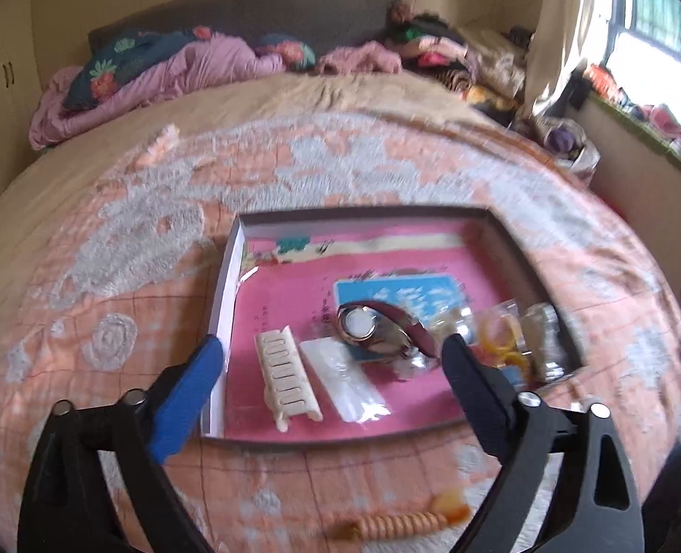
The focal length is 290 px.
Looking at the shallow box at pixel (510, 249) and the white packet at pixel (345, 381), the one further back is the shallow box.
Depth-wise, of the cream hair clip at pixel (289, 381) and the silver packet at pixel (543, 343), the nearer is the cream hair clip.
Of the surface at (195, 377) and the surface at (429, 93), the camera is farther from the surface at (429, 93).
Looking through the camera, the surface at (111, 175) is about 43 centimeters away.
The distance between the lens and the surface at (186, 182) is 40 centimeters.
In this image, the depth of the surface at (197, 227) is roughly 32 centimeters.
